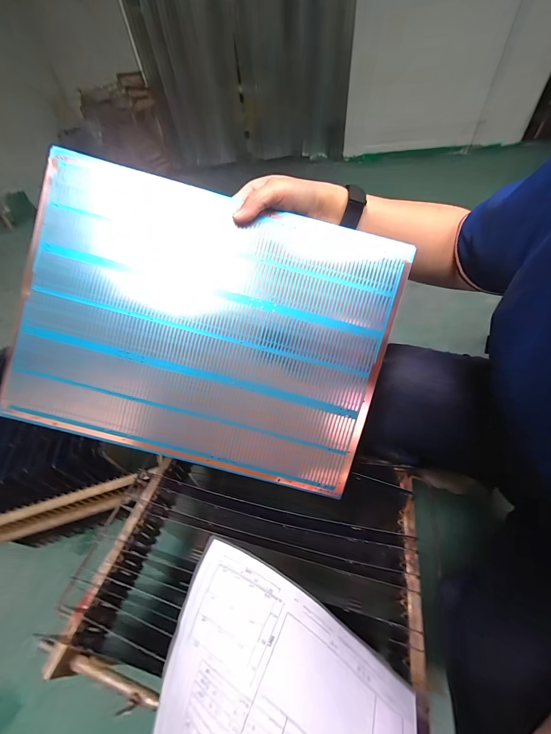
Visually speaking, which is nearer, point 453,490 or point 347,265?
point 347,265

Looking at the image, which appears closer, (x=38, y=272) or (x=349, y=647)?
(x=349, y=647)

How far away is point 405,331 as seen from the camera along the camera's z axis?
1.06 meters

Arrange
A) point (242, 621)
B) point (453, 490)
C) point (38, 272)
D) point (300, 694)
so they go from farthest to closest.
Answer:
point (453, 490) > point (38, 272) > point (242, 621) > point (300, 694)

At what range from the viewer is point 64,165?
0.29 metres

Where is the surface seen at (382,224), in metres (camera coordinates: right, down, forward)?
(0.128, -0.173, 0.335)

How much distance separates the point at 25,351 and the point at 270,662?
1.230 feet

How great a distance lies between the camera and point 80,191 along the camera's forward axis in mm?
294

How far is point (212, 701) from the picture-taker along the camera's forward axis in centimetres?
17.9

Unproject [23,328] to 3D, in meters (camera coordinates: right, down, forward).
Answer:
(-0.282, -0.044, 0.292)

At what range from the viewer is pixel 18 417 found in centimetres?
29.4

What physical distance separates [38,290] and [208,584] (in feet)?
1.17

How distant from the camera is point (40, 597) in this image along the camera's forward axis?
1.739ft

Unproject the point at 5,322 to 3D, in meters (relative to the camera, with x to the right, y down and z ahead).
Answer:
(-1.512, -0.251, 1.461)

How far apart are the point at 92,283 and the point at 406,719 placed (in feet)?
1.56

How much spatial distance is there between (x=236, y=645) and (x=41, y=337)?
1.164 ft

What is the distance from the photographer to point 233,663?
0.19 m

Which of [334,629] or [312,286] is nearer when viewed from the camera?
[334,629]

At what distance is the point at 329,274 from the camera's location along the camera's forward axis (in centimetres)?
30.5

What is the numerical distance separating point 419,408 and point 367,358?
15.4 cm

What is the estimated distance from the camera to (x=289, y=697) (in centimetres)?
17.6

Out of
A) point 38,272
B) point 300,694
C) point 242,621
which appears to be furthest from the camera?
point 38,272
